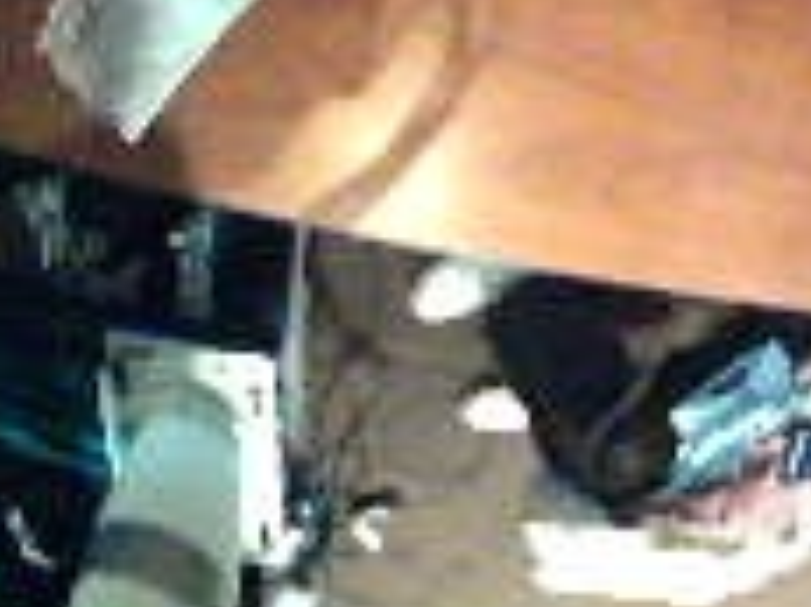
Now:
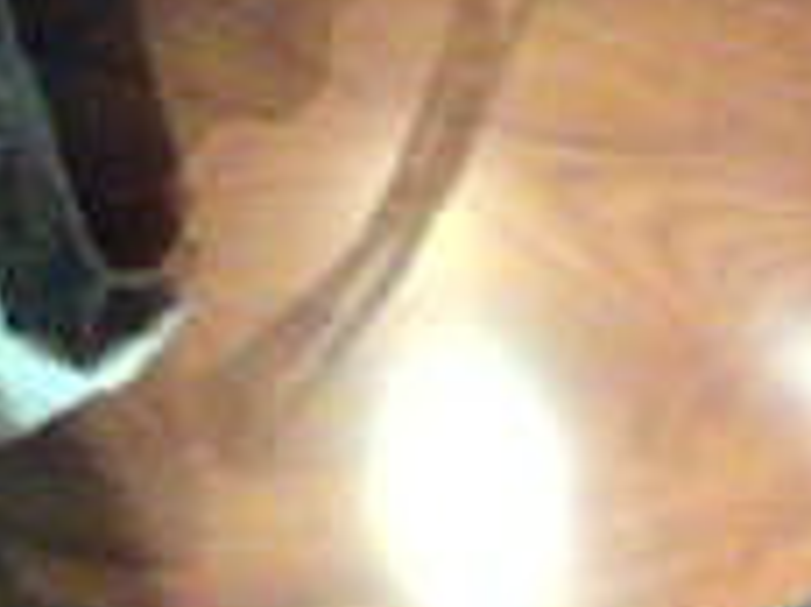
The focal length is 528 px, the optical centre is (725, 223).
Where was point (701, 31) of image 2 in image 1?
out of view
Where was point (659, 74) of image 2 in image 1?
out of view
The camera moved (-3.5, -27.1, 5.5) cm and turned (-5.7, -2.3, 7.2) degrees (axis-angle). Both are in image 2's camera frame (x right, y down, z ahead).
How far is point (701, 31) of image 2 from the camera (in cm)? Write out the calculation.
In image 1: out of view, so can't triangulate
Depth by eye ~ 18.1 cm
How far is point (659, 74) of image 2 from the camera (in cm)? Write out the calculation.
In image 1: out of view, so can't triangulate
Depth by eye ~ 17.7 cm
